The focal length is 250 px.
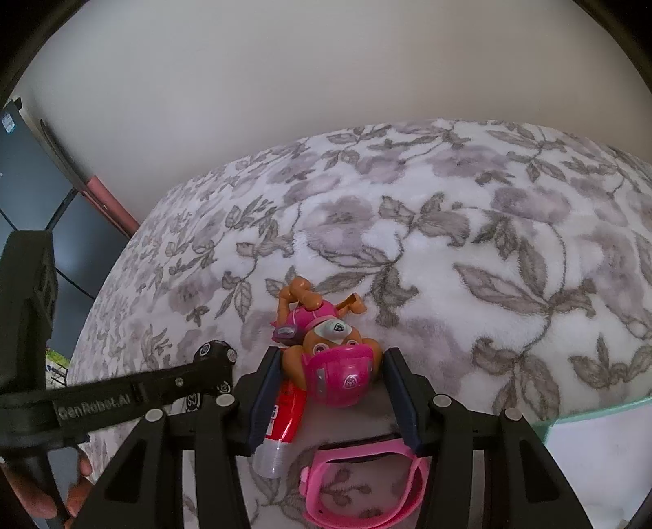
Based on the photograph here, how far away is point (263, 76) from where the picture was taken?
29.2cm

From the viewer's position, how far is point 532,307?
100 mm

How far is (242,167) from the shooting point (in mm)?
390

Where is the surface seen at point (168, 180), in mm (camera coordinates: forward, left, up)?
(649, 539, 355)

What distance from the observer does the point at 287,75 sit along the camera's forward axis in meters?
0.282

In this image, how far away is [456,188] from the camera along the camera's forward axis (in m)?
0.166

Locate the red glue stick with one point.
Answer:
(283, 423)

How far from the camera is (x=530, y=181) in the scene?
139 mm

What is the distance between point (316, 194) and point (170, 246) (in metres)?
0.266

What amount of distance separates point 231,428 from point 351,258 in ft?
0.425

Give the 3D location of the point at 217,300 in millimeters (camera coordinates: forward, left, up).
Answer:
(209, 102, -12)

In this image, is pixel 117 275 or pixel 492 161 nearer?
pixel 492 161

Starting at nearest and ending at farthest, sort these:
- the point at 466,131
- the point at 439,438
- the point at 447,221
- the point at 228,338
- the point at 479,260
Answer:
the point at 439,438, the point at 479,260, the point at 447,221, the point at 228,338, the point at 466,131

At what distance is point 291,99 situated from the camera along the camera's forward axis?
1.053 ft

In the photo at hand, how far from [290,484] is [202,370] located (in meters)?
0.085

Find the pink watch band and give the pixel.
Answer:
[363,484]

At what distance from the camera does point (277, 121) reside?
366 mm

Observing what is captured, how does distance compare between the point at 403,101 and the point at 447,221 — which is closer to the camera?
the point at 447,221

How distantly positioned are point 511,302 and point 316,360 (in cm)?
10.4
